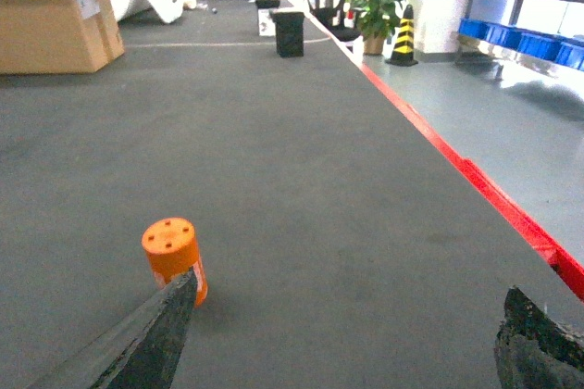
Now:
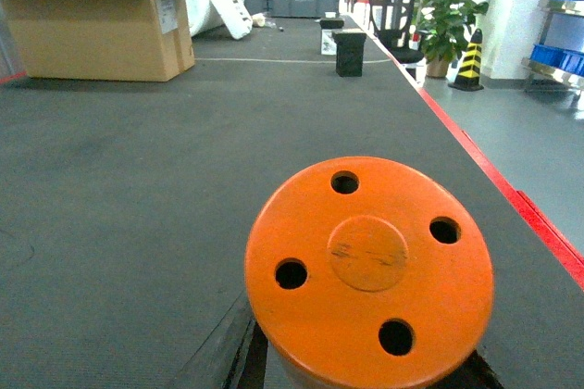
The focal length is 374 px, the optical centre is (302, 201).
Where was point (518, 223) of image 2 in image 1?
[469, 190]
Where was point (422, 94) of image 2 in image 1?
[365, 70]
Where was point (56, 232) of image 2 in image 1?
out of view
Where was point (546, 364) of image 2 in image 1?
hidden
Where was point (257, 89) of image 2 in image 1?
[197, 75]
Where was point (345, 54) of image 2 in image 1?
[285, 34]
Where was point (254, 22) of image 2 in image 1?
[185, 4]
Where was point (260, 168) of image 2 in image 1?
[210, 158]
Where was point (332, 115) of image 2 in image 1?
[278, 97]
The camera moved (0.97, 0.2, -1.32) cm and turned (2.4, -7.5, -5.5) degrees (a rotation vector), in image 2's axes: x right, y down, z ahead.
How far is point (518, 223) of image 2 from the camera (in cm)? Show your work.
Match in image 1: (469, 190)
Lens distortion: small
Without the rotation = (469, 190) rotated by (-2.4, 7.5, 5.5) degrees = (531, 225)
Parallax in x = 531 − 518 = 13 px
Pixels from centre = 531 − 302 = 229 px
Depth = (focal length × move right − pixels from centre × move ahead) ÷ parallax = (374 × 0.97 − 229 × (-1.32)) ÷ 13 = (362.78 − (-302.28)) ÷ 13 = 665.06 ÷ 13 = 51.2 cm
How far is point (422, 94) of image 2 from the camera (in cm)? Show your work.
Match in image 1: (365, 70)
Lens distortion: small
Without the rotation = (365, 70) rotated by (-2.4, 7.5, 5.5) degrees = (427, 92)
Parallax in x = 427 − 422 = 5 px, too small to triangulate
Depth ≈ 106.1 cm
